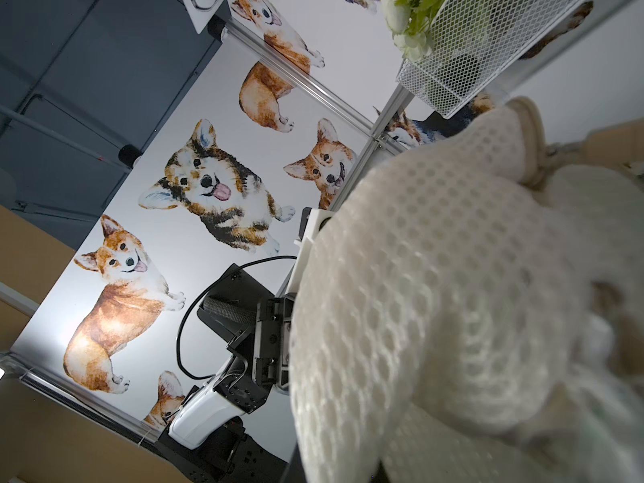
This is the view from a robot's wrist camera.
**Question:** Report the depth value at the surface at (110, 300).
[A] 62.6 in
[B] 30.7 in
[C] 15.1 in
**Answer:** [B]

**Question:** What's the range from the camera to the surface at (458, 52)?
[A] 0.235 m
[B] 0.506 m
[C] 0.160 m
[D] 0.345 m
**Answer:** [D]

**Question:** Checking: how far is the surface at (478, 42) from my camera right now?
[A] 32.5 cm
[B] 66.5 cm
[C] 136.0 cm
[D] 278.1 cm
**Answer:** [A]

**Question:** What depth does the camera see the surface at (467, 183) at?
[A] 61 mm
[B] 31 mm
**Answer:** [A]

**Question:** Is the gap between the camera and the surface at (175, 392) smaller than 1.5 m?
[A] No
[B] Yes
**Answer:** [B]

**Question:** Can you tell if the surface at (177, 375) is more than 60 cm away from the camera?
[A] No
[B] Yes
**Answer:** [B]

